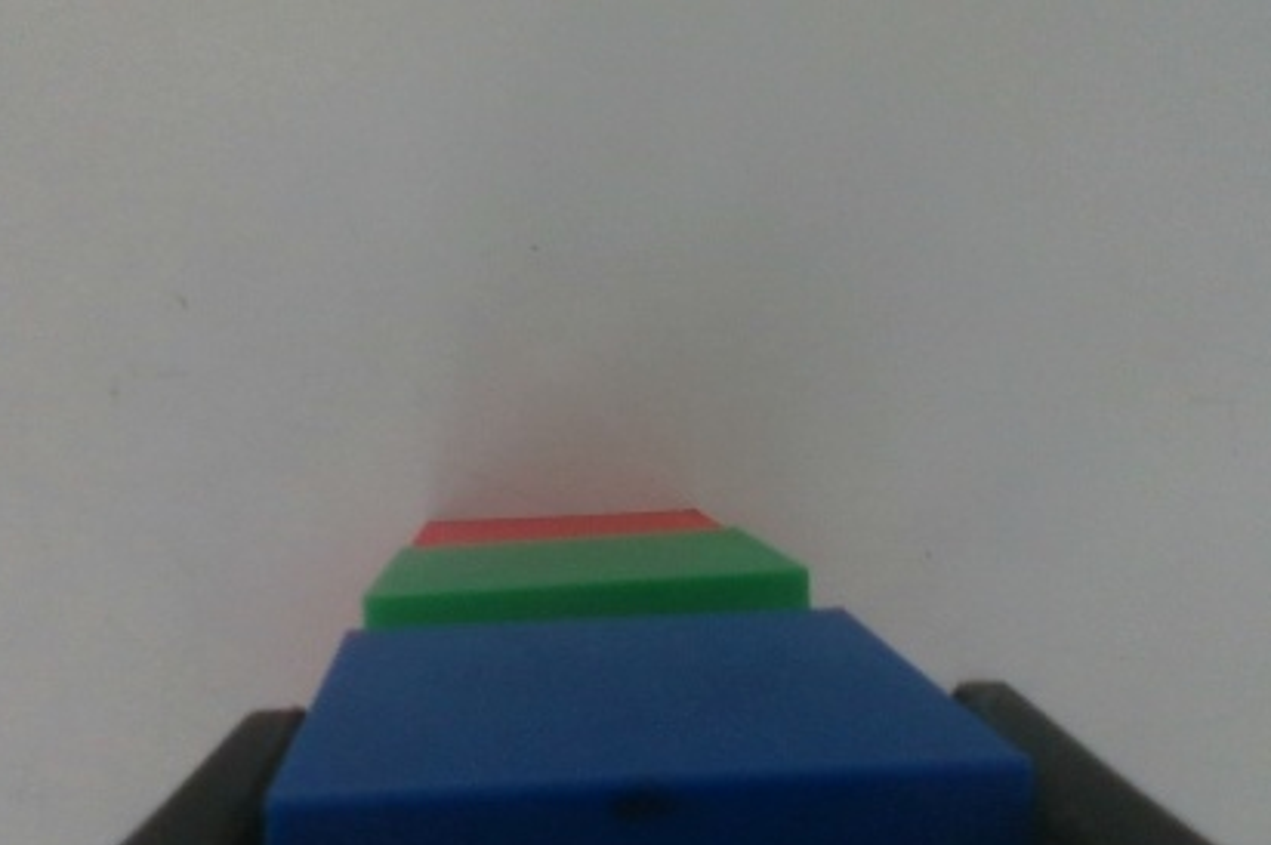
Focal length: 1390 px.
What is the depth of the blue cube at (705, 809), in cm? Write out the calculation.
Physical span ≈ 5.3 cm
Edge pixels: (266, 809), (1028, 809)
Span in pixels = 1028 - 266 = 762 px
Depth = focal length · physical span / span in pixels = 1390 · 5.3 / 762 = 9.7 cm
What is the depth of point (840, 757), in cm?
10.3
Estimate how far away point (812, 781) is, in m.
0.101
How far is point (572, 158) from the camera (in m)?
0.252
